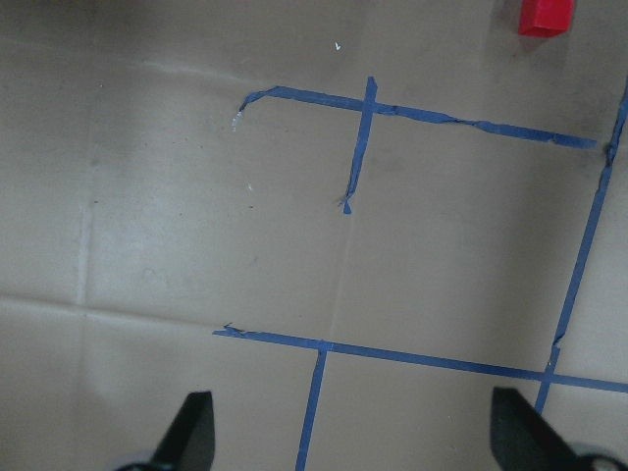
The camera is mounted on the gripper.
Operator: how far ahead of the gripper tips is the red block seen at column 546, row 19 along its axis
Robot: approx. 24.5 centimeters
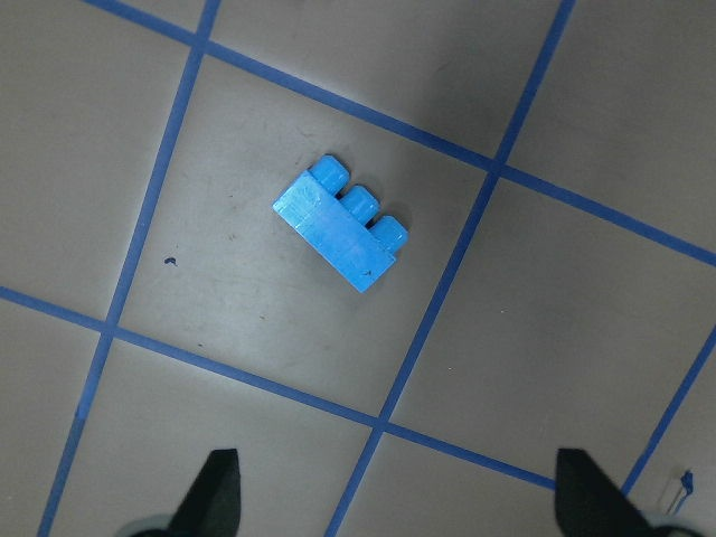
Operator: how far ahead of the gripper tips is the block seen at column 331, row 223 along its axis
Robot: approx. 23.3 centimeters
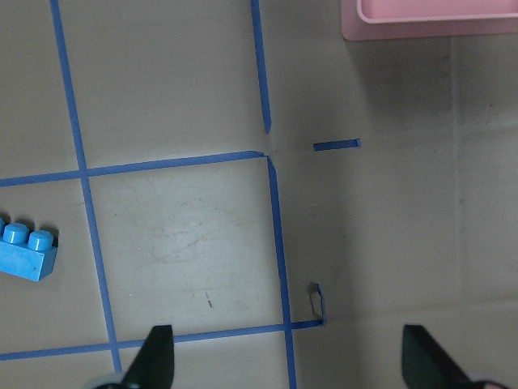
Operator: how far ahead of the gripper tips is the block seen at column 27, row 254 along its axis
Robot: approx. 29.9 centimeters
